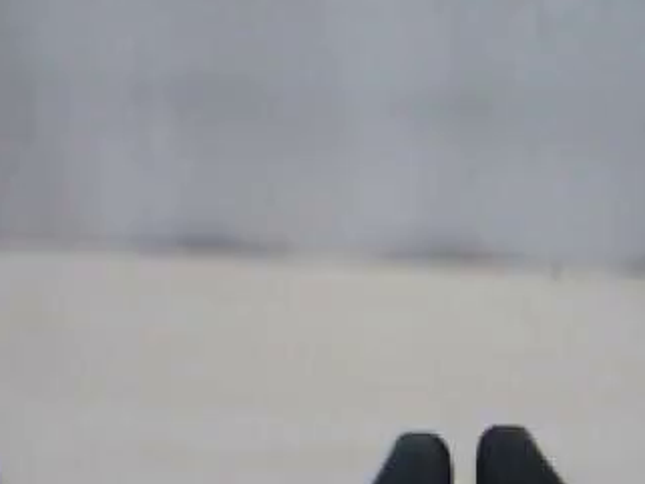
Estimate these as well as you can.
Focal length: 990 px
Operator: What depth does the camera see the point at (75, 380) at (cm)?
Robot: 59.1 centimeters
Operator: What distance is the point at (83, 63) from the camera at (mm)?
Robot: 694 millimeters
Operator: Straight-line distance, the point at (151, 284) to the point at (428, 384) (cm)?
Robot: 22.9 centimeters
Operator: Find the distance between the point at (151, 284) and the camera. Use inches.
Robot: 28.1 inches
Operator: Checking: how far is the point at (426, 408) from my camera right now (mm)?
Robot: 560 millimeters
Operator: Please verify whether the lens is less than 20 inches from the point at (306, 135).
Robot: nope
